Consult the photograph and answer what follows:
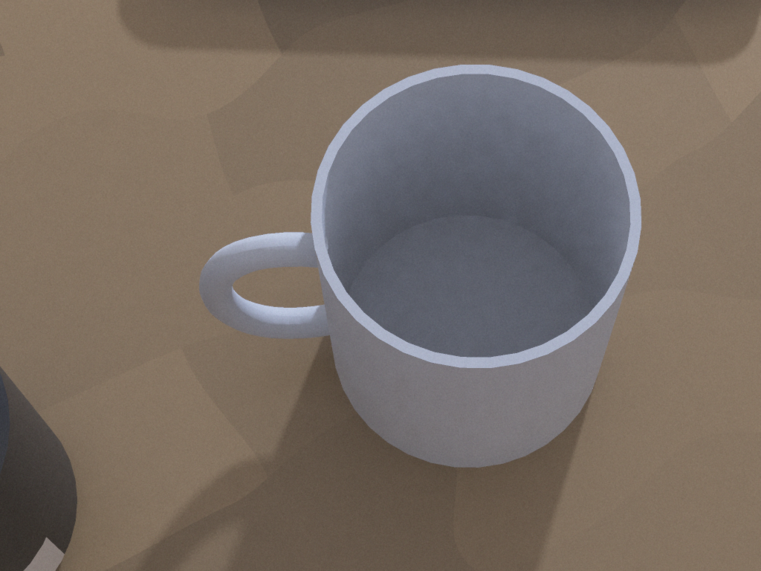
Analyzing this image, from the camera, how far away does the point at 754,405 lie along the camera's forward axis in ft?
1.743

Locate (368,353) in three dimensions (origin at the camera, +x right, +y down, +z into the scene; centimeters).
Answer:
(-0.3, 1.9, 45.2)

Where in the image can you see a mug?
[458,262]

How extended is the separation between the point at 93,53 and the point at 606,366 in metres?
0.215

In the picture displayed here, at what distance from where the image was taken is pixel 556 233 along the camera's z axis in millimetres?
536

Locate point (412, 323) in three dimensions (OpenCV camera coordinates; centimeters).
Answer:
(1.1, 1.3, 54.0)

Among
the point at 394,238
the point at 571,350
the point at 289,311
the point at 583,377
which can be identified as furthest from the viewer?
the point at 394,238

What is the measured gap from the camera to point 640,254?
55.1cm

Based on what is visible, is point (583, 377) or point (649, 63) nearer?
point (583, 377)

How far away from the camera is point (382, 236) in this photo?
0.543 metres

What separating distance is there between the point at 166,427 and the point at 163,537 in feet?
0.119

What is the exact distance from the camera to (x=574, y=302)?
541mm

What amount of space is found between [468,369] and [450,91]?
0.286 ft

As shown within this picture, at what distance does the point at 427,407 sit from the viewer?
1.538 ft

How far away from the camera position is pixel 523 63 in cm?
57.8

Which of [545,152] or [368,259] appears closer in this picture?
[545,152]

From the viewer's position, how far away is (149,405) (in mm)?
537

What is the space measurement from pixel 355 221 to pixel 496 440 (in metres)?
0.081
